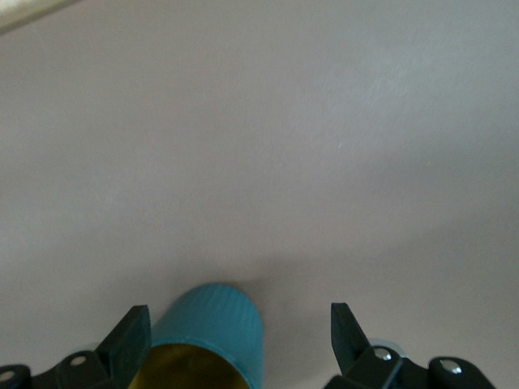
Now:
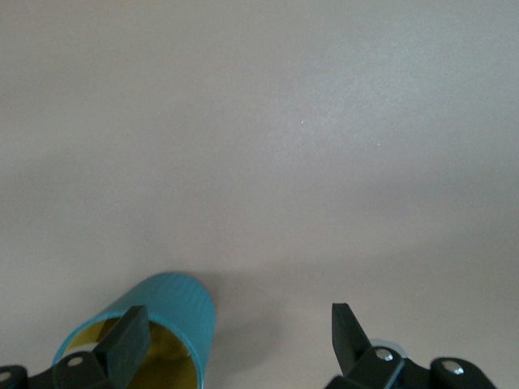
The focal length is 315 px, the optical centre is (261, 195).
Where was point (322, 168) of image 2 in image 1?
[364, 197]
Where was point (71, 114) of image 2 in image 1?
[94, 159]
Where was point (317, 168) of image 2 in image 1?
[359, 199]
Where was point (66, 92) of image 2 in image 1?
[87, 137]
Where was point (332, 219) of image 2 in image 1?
[379, 253]
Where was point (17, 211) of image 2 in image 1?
[49, 263]
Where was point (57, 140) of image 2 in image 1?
[82, 188]
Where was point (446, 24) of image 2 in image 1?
[500, 21]
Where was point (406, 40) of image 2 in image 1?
[453, 46]
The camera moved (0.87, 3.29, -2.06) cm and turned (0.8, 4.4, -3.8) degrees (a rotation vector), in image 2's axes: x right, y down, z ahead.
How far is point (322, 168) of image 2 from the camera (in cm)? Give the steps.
In image 1: (364, 197)
Lens distortion: small
Without the rotation = (364, 197) rotated by (-0.8, -4.4, 3.8) degrees = (337, 207)
Shift in y = 207 - 168 = 39 px
Pixels from centre = 207 - 195 = 12 px
Depth = (focal length * move down - pixels from centre * move ahead) / shift = (315 * 3.29 - 12 * (-2.06)) / 39 = (1036.35 - (-24.72)) / 39 = 1061.07 / 39 = 27.2 cm
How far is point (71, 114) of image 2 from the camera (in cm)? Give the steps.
In image 1: (94, 159)
Lens distortion: small
Without the rotation = (94, 159) rotated by (-0.8, -4.4, 3.8) degrees = (65, 150)
Shift in y = 150 - 114 = 36 px
Pixels from centre = 150 - 195 = -45 px
Depth = (focal length * move down - pixels from centre * move ahead) / shift = (315 * 3.29 - (-45) * (-2.06)) / 36 = (1036.35 - 92.7) / 36 = 943.65 / 36 = 26.2 cm
